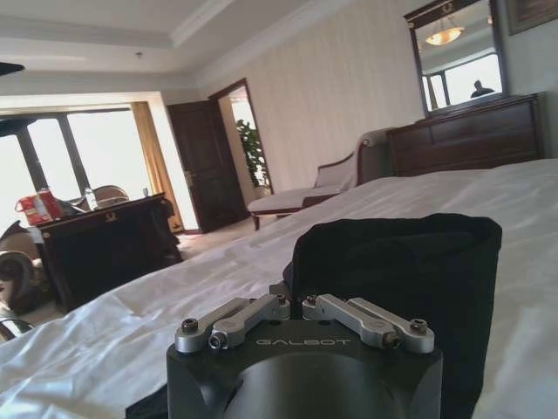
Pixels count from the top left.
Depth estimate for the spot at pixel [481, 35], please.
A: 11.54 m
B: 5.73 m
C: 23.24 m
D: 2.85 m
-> D
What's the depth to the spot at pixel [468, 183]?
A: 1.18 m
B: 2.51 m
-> A
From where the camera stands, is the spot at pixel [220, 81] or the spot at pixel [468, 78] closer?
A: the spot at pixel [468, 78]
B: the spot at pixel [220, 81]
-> A
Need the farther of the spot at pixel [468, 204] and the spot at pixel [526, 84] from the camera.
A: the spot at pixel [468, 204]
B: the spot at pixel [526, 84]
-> B
